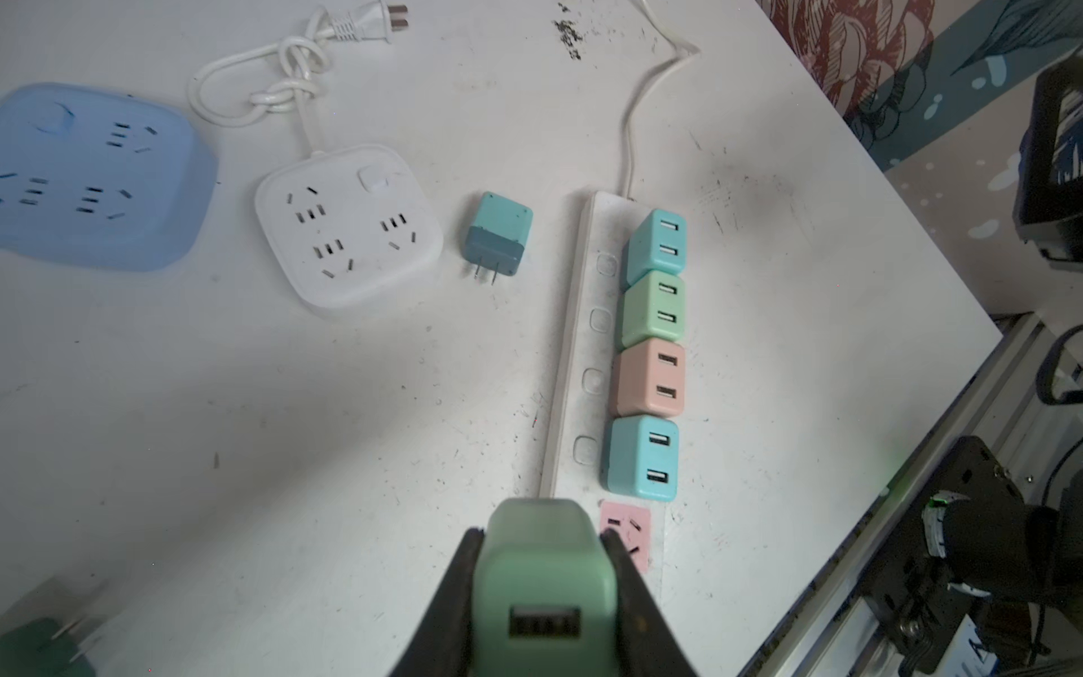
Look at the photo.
Q: in the photo, does the green plug at (543,602) have to go down or up to get to the dark teal plug at (498,231)?
A: Up.
Q: To get to the green plug at (543,602), does the long white power strip at (611,217) need to travel up or down in the frame?
A: Down.
Q: What depth direction, closer to the camera or farther from it, takes the long white power strip at (611,217) to the green plug at (543,602)?
A: Closer.
